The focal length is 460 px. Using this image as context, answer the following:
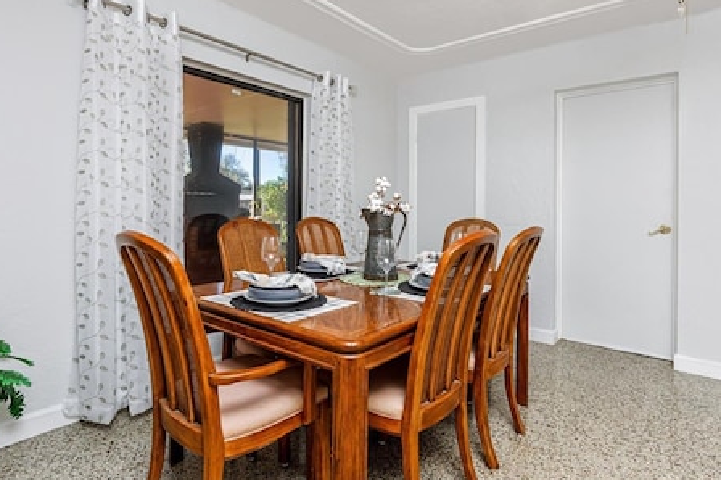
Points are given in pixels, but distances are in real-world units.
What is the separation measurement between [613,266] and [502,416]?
6.27ft

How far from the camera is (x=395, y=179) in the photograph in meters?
4.79

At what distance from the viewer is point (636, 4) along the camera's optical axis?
306cm

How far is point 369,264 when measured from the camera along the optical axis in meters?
2.26

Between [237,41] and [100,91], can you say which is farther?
[237,41]

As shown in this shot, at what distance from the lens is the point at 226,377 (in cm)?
124

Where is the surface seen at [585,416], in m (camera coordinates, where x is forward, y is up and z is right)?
(2.41, -0.95, 1.21)

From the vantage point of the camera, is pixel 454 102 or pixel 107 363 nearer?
pixel 107 363

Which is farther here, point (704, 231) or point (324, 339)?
point (704, 231)

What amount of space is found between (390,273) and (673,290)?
244 cm

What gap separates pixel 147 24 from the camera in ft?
8.52

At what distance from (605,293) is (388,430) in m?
2.94

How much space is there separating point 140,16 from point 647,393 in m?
3.59

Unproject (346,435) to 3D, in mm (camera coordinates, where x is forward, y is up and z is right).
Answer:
(1220, -534, -38)

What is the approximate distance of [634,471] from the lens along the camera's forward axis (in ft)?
6.17

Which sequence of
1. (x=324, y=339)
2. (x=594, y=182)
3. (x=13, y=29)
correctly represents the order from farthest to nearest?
(x=594, y=182) → (x=13, y=29) → (x=324, y=339)

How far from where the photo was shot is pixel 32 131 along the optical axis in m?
2.25

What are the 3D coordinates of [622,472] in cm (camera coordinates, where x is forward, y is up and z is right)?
(187, -98, 110)

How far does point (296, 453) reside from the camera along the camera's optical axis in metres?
2.09

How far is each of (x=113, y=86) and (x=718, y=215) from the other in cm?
372

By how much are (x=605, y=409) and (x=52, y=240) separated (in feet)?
9.98

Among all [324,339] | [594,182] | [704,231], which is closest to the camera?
[324,339]

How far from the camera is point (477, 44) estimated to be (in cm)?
381
